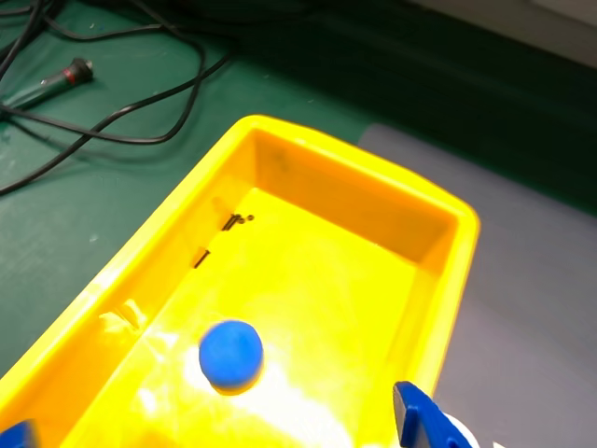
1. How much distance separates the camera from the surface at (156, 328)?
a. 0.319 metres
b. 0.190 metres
b
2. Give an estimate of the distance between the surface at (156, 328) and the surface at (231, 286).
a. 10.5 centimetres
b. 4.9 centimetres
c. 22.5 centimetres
b
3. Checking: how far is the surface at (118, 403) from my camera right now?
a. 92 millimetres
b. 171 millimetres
b
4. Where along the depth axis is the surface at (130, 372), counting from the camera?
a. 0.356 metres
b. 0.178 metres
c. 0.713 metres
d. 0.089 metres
b
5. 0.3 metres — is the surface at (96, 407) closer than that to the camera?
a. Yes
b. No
a
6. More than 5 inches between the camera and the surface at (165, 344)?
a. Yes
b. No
a
